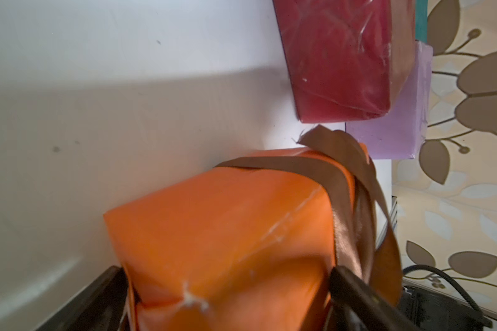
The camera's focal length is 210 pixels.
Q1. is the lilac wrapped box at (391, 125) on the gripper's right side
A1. Yes

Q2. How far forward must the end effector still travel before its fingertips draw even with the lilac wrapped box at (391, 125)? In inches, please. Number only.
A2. 7.4

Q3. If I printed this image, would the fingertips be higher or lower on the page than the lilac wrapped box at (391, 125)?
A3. Lower

